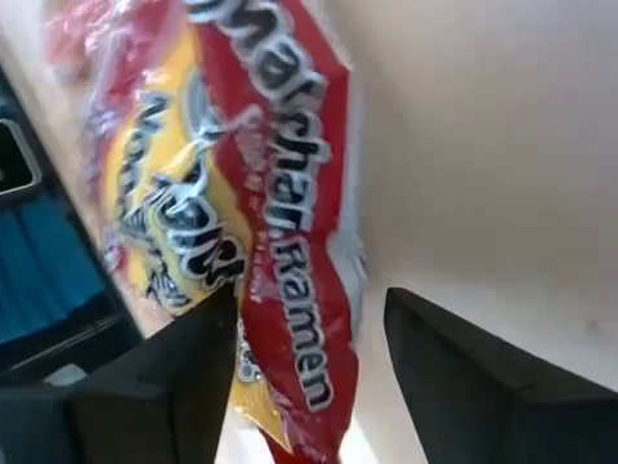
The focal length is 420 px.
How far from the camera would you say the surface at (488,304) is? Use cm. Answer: About 9.8 cm.
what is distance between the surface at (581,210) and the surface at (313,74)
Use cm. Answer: About 5.7 cm apart.
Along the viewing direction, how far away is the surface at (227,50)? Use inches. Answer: 3.3 in or so.
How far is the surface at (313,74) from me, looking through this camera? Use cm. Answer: Close to 8.7 cm.
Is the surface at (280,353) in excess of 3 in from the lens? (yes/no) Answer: Yes.
